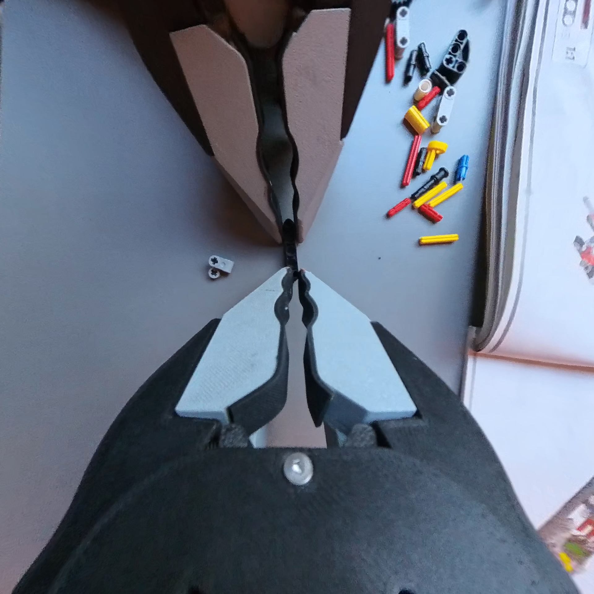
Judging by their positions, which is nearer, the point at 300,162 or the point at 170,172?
the point at 300,162

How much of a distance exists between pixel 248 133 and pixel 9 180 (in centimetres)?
18.4

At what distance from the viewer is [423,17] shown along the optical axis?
157mm

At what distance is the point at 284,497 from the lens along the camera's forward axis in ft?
0.151

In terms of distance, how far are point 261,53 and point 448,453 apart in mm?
221

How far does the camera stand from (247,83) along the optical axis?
0.325 ft

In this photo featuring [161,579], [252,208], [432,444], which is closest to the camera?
[161,579]

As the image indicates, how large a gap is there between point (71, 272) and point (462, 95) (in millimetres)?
286

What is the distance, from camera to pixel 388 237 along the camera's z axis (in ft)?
0.546

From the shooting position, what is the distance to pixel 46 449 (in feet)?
0.591

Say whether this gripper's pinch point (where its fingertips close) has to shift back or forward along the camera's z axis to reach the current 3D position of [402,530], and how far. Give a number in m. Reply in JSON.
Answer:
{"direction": "back", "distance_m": 0.111}

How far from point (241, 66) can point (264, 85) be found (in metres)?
0.084

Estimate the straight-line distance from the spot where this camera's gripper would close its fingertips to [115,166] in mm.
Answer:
144

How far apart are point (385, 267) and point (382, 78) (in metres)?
0.121

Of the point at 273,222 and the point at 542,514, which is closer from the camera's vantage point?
the point at 273,222

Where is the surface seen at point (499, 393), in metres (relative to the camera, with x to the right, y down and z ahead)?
(0.134, 0.064, 0.165)

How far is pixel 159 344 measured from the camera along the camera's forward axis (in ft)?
0.573

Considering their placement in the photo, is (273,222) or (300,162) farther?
(273,222)

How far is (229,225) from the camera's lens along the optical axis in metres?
0.169

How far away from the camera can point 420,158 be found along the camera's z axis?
158 millimetres

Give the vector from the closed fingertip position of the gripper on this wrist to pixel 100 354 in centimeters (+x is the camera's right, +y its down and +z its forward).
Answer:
(-13.8, 5.5, 2.3)

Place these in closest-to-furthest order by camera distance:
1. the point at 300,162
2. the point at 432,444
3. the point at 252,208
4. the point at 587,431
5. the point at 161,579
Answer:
the point at 161,579, the point at 432,444, the point at 300,162, the point at 252,208, the point at 587,431

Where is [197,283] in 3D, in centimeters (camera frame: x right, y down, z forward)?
(-6.9, -0.9, 17.2)

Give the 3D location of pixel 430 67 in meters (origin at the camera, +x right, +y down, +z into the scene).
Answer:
(0.083, -0.143, 0.155)

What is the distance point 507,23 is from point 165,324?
0.294 meters

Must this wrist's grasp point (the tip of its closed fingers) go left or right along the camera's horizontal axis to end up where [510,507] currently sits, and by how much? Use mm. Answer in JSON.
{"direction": "right", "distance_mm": 42}

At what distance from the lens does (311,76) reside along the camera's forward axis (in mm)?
97
